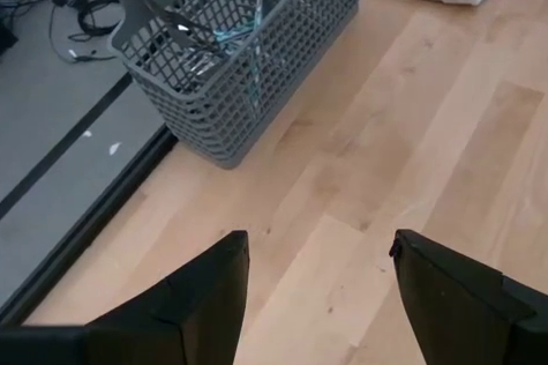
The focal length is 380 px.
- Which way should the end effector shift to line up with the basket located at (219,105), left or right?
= left
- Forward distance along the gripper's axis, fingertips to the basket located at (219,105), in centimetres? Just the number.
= 25.8
